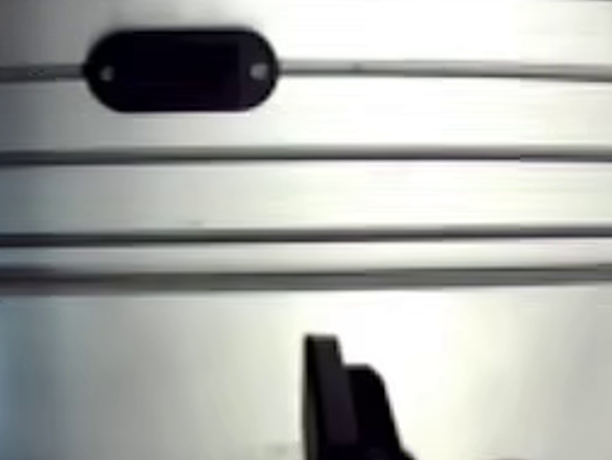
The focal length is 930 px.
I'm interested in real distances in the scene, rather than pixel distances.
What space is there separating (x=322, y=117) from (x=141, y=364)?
0.18 m

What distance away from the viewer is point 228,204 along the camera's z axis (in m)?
0.54

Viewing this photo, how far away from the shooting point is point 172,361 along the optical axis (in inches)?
21.88

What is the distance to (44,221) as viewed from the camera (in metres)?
0.53

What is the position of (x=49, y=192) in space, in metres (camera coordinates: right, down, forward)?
(-0.148, -0.022, 0.522)

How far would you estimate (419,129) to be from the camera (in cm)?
53.2

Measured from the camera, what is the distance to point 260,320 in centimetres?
55.0

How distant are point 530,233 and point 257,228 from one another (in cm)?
17.0

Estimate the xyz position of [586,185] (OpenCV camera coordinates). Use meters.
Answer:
(0.174, -0.028, 0.556)

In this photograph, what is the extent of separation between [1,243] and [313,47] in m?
0.22

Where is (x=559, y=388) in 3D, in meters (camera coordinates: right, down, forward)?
(0.170, 0.104, 0.595)

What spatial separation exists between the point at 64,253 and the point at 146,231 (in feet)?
0.17

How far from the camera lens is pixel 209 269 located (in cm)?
54.9

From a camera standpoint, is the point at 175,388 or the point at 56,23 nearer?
the point at 56,23

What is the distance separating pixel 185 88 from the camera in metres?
0.48

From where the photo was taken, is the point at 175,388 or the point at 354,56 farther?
the point at 175,388

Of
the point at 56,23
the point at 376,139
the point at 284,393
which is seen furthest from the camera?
the point at 284,393

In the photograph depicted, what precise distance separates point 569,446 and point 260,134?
0.30m

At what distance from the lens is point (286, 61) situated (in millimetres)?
514

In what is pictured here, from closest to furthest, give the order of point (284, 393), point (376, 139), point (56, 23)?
point (56, 23) < point (376, 139) < point (284, 393)

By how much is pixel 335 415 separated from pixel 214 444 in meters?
0.46

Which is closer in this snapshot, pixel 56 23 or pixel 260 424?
pixel 56 23

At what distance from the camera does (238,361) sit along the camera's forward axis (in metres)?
0.56
